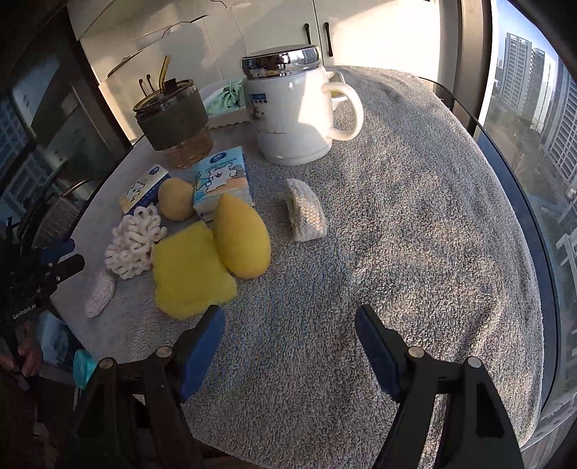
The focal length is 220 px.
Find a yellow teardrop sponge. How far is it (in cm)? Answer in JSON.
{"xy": [241, 235], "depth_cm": 14.4}
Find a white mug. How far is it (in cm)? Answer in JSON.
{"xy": [291, 106], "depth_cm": 16.4}
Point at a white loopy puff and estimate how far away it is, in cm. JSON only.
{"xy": [137, 233], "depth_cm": 16.3}
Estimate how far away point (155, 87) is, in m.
0.652
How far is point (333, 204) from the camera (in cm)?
18.5
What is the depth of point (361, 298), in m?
0.139
